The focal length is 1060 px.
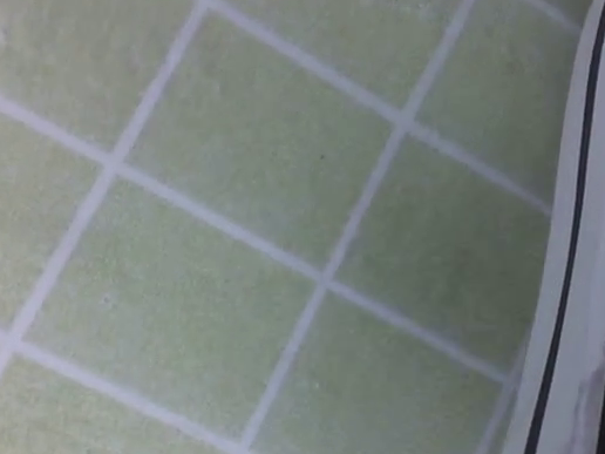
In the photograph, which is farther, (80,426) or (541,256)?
(541,256)

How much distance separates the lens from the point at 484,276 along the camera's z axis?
0.767ft

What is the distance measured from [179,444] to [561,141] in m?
0.11

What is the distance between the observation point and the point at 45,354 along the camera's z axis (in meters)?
0.21

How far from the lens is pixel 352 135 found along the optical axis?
0.756ft

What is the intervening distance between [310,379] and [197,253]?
0.114ft

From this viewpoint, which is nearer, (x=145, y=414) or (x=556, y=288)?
(x=145, y=414)

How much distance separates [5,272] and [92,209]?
0.02 m

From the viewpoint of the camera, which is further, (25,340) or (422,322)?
(422,322)

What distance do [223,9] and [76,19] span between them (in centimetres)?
2.9

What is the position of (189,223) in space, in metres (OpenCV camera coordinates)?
(-0.023, -0.001, 0.218)

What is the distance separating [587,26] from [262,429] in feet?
0.40

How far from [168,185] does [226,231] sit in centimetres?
1.5

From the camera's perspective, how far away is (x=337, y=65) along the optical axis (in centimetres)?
23.2

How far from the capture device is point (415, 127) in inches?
9.24

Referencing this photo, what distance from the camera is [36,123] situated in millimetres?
213

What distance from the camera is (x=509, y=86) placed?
24.2 cm

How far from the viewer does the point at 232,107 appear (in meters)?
0.22

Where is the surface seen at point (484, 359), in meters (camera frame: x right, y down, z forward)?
(0.040, 0.029, 0.231)

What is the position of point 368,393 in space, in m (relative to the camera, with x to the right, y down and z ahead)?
(0.014, 0.035, 0.222)

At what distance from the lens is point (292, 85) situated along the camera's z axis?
22.8 centimetres
